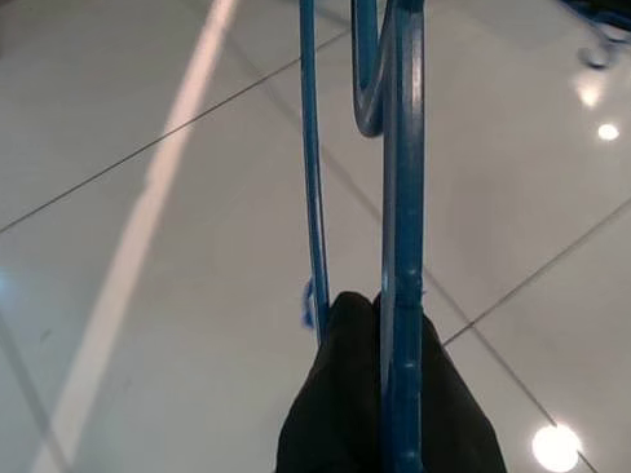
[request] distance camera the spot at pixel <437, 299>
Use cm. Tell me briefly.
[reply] Measured from the camera, the spot at pixel <437, 299> is 71.6 cm away.
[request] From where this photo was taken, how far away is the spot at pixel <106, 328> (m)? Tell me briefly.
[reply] The spot at pixel <106, 328> appears at a camera distance of 0.732 m.
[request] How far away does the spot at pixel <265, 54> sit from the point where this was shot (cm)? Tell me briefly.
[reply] From the viewpoint of this photo, the spot at pixel <265, 54> is 90.8 cm away.
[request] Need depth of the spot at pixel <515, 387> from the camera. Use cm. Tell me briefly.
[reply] Relative to the camera, the spot at pixel <515, 387> sits at a depth of 66.4 cm.
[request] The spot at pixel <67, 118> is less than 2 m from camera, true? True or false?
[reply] true
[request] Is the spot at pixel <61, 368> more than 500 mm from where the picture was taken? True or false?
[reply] true
